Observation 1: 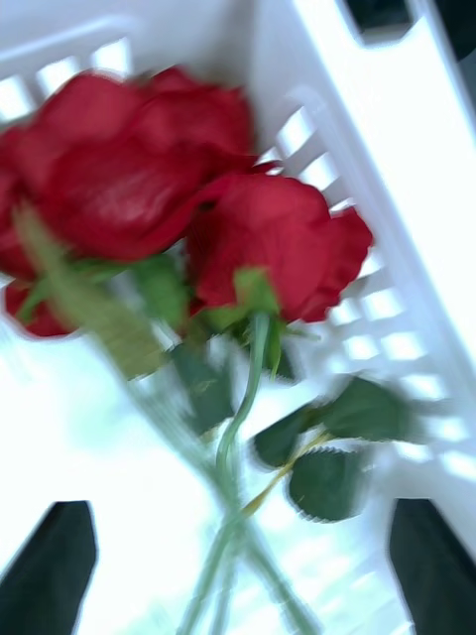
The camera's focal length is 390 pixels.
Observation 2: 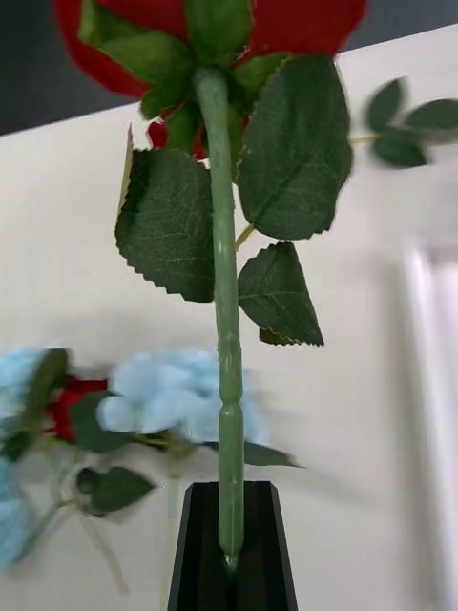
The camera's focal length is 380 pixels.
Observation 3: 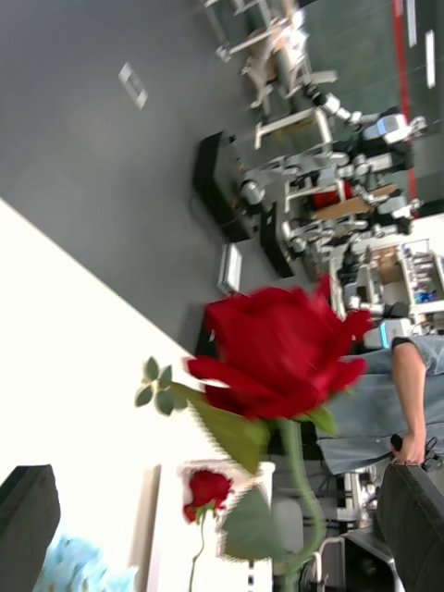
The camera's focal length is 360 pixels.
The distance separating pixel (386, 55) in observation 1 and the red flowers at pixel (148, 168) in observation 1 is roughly 10 in.
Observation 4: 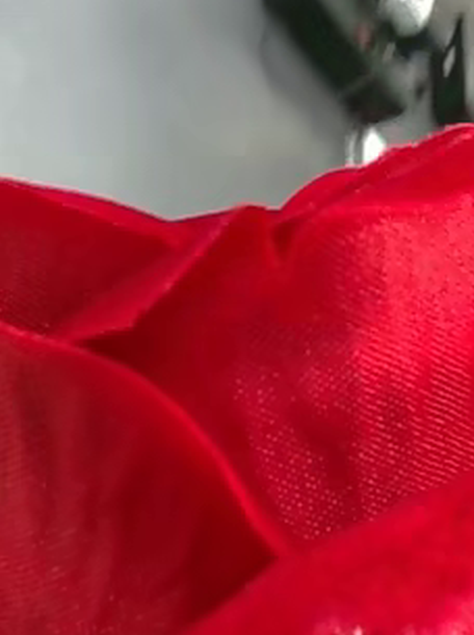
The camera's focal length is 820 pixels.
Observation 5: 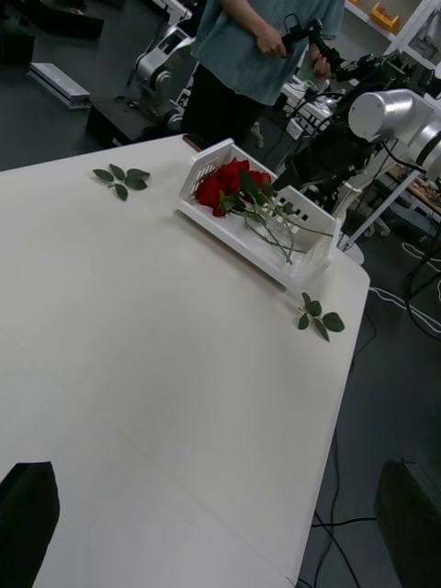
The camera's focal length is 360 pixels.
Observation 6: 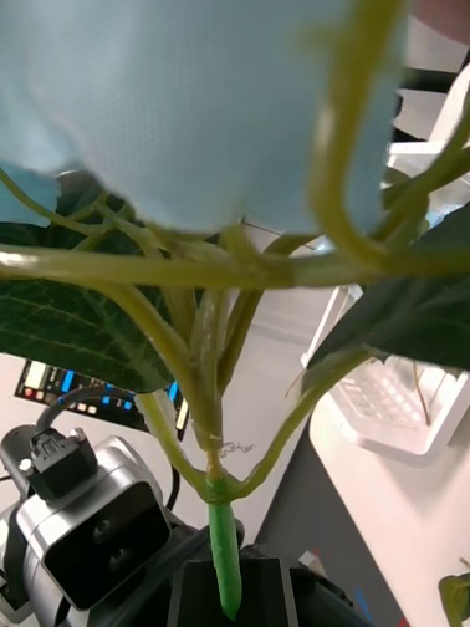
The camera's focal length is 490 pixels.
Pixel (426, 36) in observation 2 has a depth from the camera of 14 in.
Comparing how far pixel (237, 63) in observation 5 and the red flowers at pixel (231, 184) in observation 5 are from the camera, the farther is pixel (237, 63) in observation 5.
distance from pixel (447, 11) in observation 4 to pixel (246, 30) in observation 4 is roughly 57 in
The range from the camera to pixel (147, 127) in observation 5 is 97 in.
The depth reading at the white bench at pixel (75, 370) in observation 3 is 20 in.
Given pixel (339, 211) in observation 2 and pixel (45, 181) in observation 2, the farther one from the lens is pixel (45, 181) in observation 2.
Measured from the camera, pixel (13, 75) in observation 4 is 67 in away.
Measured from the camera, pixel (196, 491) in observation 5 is 17 in away.
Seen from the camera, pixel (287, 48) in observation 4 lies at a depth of 106 in.
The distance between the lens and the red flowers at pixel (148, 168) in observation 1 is 5 in.
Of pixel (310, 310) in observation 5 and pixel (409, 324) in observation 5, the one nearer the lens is pixel (310, 310) in observation 5.
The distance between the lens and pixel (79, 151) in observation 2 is 20 in.
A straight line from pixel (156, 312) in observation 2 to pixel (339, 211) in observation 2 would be 9 in long.
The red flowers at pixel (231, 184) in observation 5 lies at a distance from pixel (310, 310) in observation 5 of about 14 in.
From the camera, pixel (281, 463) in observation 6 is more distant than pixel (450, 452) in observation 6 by 86 in.
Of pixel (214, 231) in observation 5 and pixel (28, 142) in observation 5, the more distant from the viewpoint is pixel (28, 142) in observation 5.
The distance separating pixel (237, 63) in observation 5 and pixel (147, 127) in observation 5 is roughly 51 in.
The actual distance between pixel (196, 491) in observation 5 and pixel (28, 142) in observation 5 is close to 86 in.
